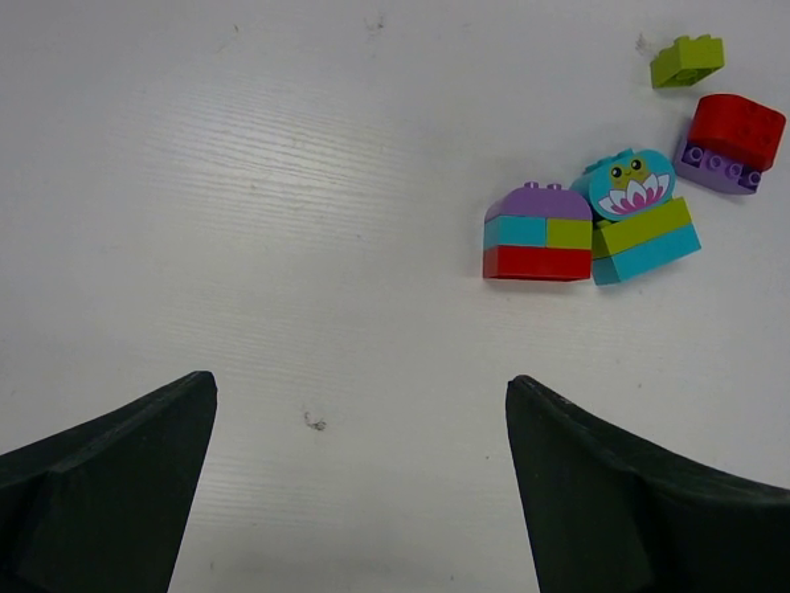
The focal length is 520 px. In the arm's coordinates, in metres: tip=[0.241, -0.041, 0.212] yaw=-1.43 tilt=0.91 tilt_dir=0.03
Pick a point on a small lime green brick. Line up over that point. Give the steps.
Small lime green brick: at (688, 60)
Spot straight below the gripper: (327, 357)
Gap right in the image ≈ 0.236 m
Gap up in the image ≈ 0.197 m
Image right, in the arm's axes = (cos(yaw), sin(yaw)) = (cos(-1.43), sin(-1.43)) = (0.140, -0.990)
Image up, in the arm's axes = (-sin(yaw), cos(yaw)) = (0.990, 0.140)
Move = gap right × image right + gap up × image up = 0.236 × (0.140, -0.990) + 0.197 × (0.990, 0.140) = (0.228, -0.206) m
Target = tip + move = (0.241, -0.041) + (0.228, -0.206) = (0.469, -0.247) m
Length of the move = √(0.228² + (-0.206)²) = 0.307 m
Lined up before the move (within 0.02 m)? 0.307 ≥ 0.02, so no
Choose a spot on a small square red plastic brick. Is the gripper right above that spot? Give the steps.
Small square red plastic brick: at (511, 264)
Spot straight below the gripper: (327, 357)
Gap right in the image ≈ 0.113 m
Gap up in the image ≈ 0.060 m
Image right, in the arm's axes = (cos(yaw), sin(yaw)) = (cos(-1.43), sin(-1.43)) = (0.140, -0.990)
Image up, in the arm's axes = (-sin(yaw), cos(yaw)) = (0.990, 0.140)
Move = gap right × image right + gap up × image up = 0.113 × (0.140, -0.990) + 0.060 × (0.990, 0.140) = (0.075, -0.103) m
Target = tip + move = (0.241, -0.041) + (0.075, -0.103) = (0.316, -0.144) m
Length of the move = √(0.075² + (-0.103)²) = 0.127 m
Lined up (within 0.02 m)? 0.127 ≥ 0.02, so no
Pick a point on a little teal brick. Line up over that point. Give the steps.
Little teal brick: at (506, 230)
Spot straight below the gripper: (327, 357)
Gap right in the image ≈ 0.110 m
Gap up in the image ≈ 0.080 m
Image right, in the arm's axes = (cos(yaw), sin(yaw)) = (cos(-1.43), sin(-1.43)) = (0.140, -0.990)
Image up, in the arm's axes = (-sin(yaw), cos(yaw)) = (0.990, 0.140)
Move = gap right × image right + gap up × image up = 0.110 × (0.140, -0.990) + 0.080 × (0.990, 0.140) = (0.095, -0.098) m
Target = tip + move = (0.241, -0.041) + (0.095, -0.098) = (0.336, -0.139) m
Length of the move = √(0.095² + (-0.098)²) = 0.136 m
Lined up before the move (within 0.02 m)? 0.136 ≥ 0.02, so no
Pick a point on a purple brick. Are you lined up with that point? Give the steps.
Purple brick: at (535, 201)
Spot straight below the gripper: (327, 357)
Gap right in the image ≈ 0.129 m
Gap up in the image ≈ 0.099 m
Image right, in the arm's axes = (cos(yaw), sin(yaw)) = (cos(-1.43), sin(-1.43)) = (0.140, -0.990)
Image up, in the arm's axes = (-sin(yaw), cos(yaw)) = (0.990, 0.140)
Move = gap right × image right + gap up × image up = 0.129 × (0.140, -0.990) + 0.099 × (0.990, 0.140) = (0.116, -0.114) m
Target = tip + move = (0.241, -0.041) + (0.116, -0.114) = (0.357, -0.155) m
Length of the move = √(0.116² + (-0.114)²) = 0.163 m
Lined up (within 0.02 m)? 0.163 ≥ 0.02, so no
